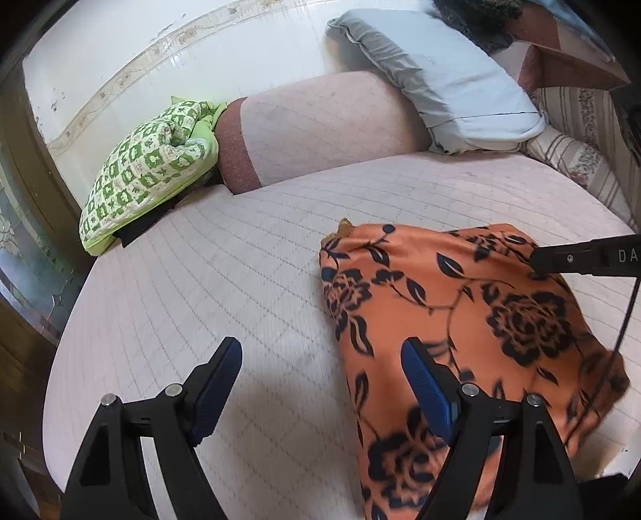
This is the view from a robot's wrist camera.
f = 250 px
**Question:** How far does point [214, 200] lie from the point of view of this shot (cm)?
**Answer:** approx. 53.9 cm

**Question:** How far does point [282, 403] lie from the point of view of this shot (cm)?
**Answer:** approx. 20.3 cm

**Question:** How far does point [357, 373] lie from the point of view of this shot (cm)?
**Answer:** approx. 16.9 cm

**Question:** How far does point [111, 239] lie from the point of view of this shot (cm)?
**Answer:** approx. 49.2 cm

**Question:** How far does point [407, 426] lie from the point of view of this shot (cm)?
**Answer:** approx. 12.5 cm

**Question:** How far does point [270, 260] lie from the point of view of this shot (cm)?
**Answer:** approx. 34.4 cm

